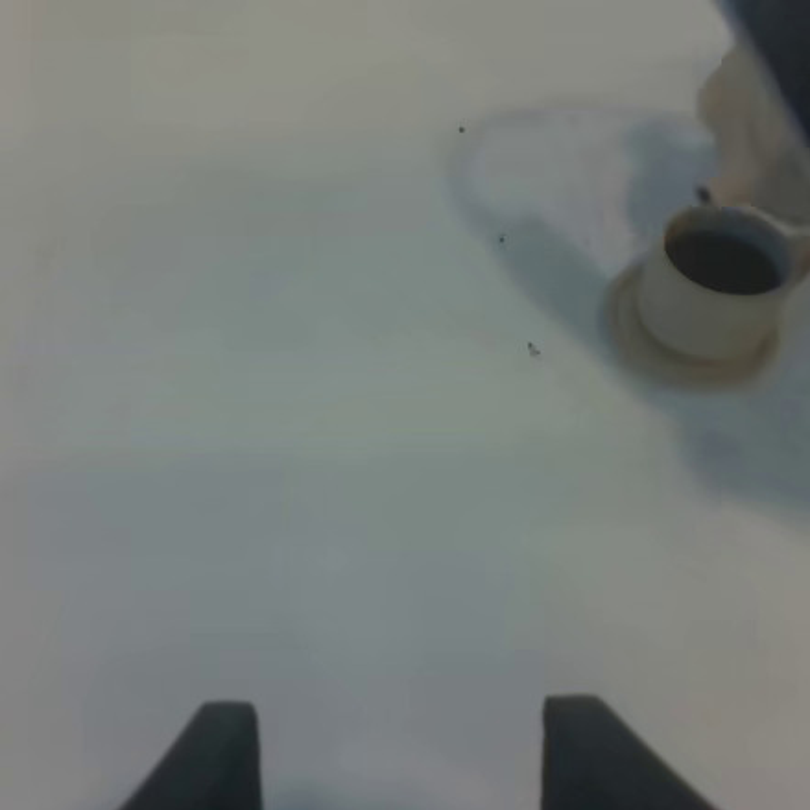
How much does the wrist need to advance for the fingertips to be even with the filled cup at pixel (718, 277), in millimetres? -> 301
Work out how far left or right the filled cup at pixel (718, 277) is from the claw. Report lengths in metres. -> right: 0.123
